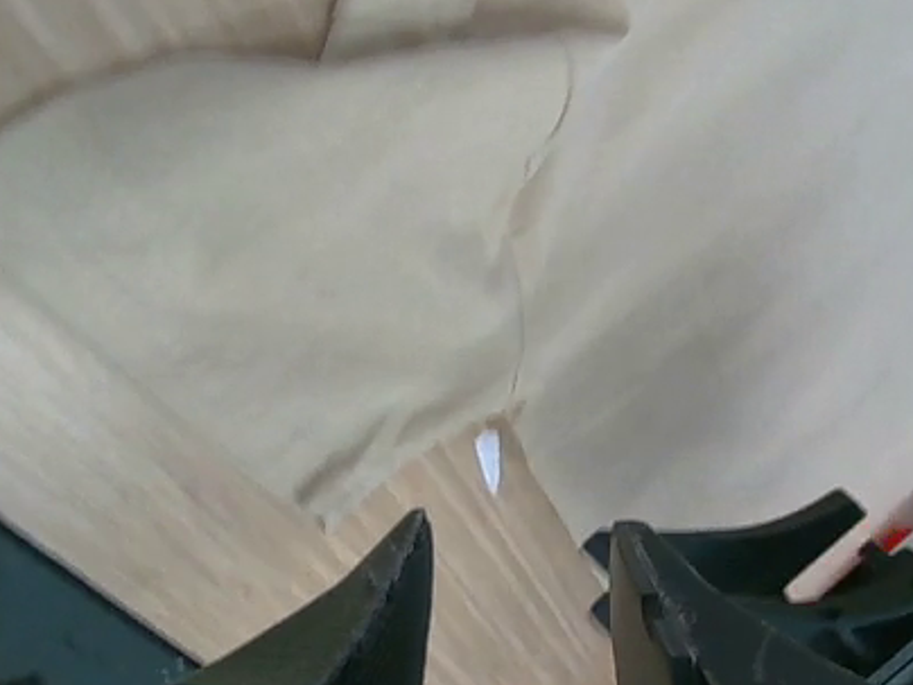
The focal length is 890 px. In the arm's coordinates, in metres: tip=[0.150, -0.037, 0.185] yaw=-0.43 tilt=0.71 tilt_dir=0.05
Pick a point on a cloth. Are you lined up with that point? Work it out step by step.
Cloth: pixel (676, 172)
Where the gripper would land, going straight down: (173, 236)
Error right in the picture ≈ 0.211 m
Error up in the picture ≈ -0.019 m (as if seen from straight overhead; perspective puts the point's pixel above the landing spot)
Picture right, in the arm's axes = (cos(yaw), sin(yaw)) = (cos(-0.43), sin(-0.43)) = (0.909, -0.417)
Picture up, in the arm's axes = (-sin(yaw), cos(yaw)) = (0.417, 0.909)
Move = error right * picture right + error up * picture up = 0.211 * (0.909, -0.417) + (-0.019) * (0.417, 0.909) = (0.184, -0.105) m
Target = tip + move = (0.150, -0.037) + (0.184, -0.105) = (0.334, -0.142) m
Distance to move = sqrt(0.184^2 + (-0.105)^2) = 0.212 m
Lined up (within 0.02 m)? 0.212 >= 0.02, so no
